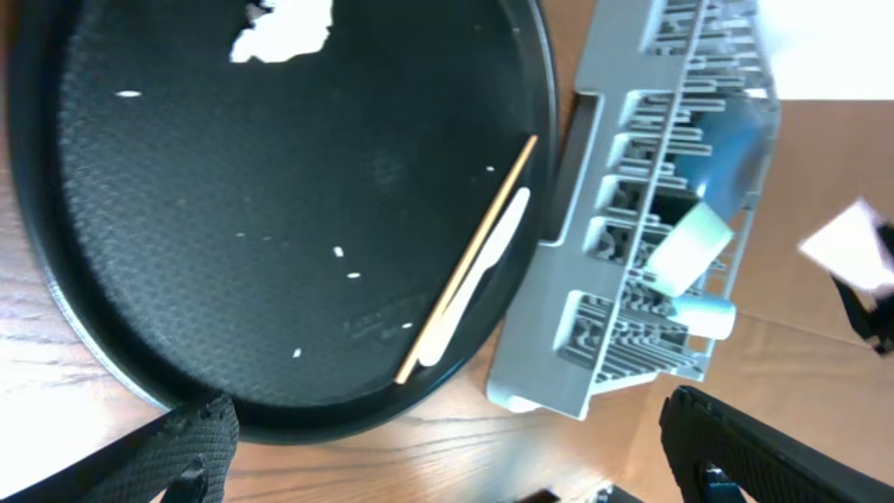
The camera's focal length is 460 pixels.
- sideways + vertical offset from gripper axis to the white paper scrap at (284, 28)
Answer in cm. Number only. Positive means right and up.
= (-8.0, +7.3)
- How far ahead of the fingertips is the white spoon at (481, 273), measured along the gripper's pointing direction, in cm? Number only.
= 27.3
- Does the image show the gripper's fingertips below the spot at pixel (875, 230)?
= yes
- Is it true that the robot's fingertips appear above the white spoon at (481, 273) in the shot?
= no
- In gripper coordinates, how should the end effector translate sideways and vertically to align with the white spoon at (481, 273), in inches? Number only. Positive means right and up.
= (+1.0, -4.6)
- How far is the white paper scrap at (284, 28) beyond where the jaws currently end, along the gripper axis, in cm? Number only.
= 17.1
